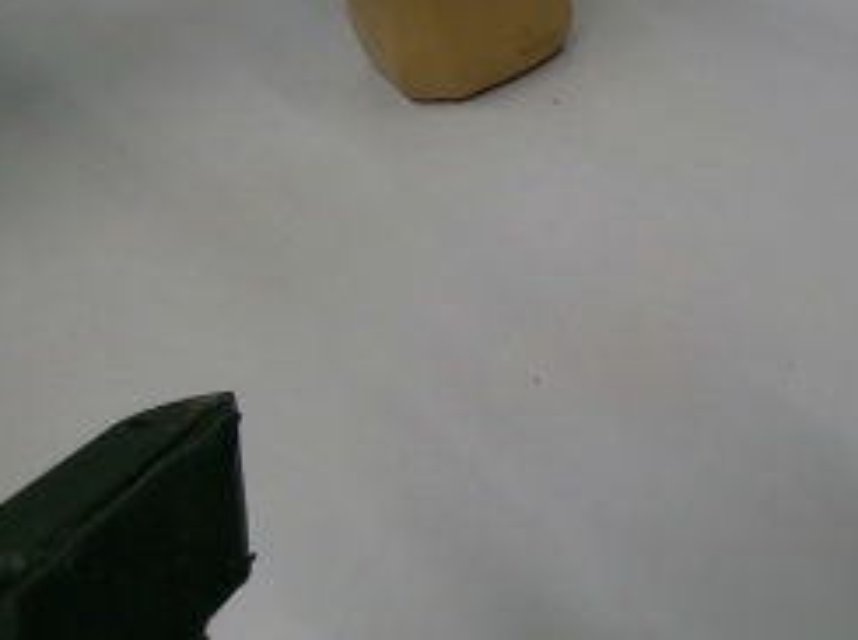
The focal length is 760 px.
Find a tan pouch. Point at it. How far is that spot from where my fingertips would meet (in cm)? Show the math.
Where the fingertips would meet: pixel (598, 404), depth ≈ 11.2 cm
Tan pouch: pixel (460, 1), depth ≈ 25.9 cm
Ahead = object depth - fingertip depth = 25.9 - 11.2 = 14.7 cm
Right of the fingertips ≈ -3.5 cm
Down from the fingertips ≈ -12.9 cm
Distance = √(ahead² + right² + down²) = √(14.7² + (-3.5)² + (-12.9)²) = 19.9 cm
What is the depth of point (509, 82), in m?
0.293
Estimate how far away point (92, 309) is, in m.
0.241
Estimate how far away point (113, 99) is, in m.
0.320
